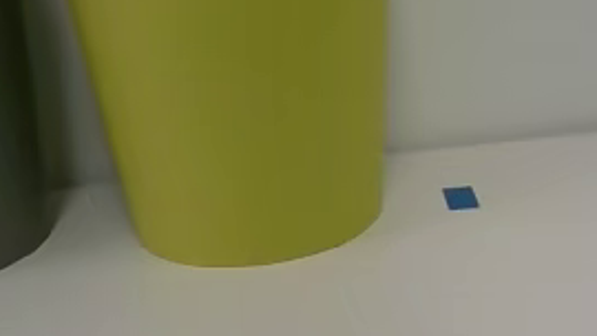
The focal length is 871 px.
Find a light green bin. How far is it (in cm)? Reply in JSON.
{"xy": [228, 32], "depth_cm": 42.5}
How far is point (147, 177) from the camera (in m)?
0.491
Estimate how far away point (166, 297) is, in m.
0.470
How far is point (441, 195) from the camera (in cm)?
55.6
